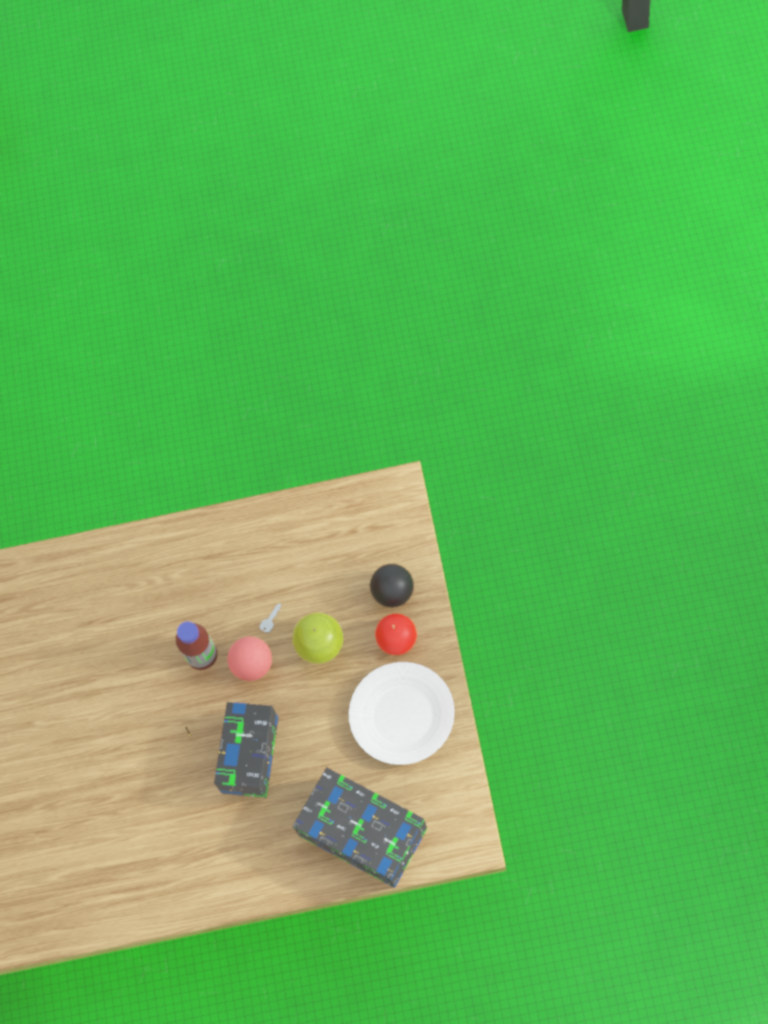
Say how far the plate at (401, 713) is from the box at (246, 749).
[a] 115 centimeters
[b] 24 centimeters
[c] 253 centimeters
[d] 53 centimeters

[b]

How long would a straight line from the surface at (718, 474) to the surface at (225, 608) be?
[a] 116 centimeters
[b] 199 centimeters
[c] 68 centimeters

[a]

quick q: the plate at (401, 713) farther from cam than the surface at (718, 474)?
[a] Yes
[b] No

[b]

